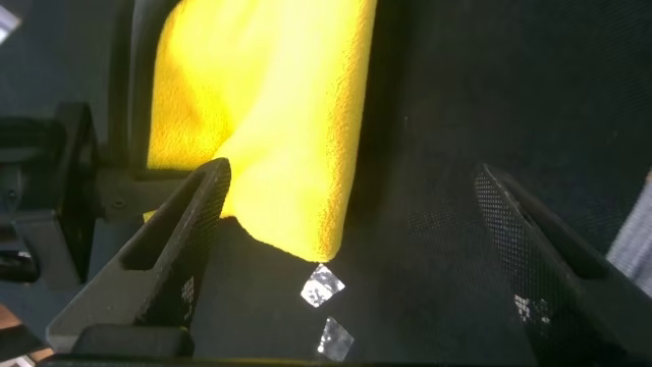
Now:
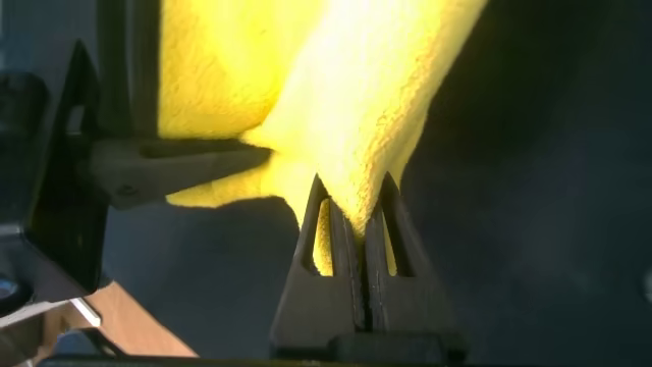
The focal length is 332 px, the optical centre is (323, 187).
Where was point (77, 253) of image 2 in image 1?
on the gripper
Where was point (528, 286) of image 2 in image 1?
[474, 329]
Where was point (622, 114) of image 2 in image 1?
[542, 157]
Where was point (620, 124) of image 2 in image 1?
[541, 166]
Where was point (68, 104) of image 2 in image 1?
moved
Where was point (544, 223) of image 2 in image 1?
[483, 265]
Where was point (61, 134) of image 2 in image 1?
moved
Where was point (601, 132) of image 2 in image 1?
[525, 173]
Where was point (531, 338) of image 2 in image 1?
out of view
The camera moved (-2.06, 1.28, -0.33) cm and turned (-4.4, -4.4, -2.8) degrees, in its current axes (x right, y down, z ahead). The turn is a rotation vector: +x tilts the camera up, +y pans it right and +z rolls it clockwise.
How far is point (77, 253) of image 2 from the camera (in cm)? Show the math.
Match in image 1: it moves with the camera, so can't triangulate
Depth by eye ≈ 12.9 cm
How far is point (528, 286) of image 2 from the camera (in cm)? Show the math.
Match in image 1: (474, 329)
Lens distortion: small
Corrected for the turn = (474, 329) rotated by (4.4, 4.4, 2.8) degrees = (494, 312)
Disparity in x = 494 − 528 = -34 px
Pixels from centre = 494 − 323 = 171 px
Depth = (focal length × move right − pixels from centre × move ahead) ÷ disparity = (332 × (-2.06) − 171 × (-0.33)) ÷ (-34) = (-683.92 − (-56.43)) ÷ (-34) = -627.49 ÷ (-34) = 18.5 cm
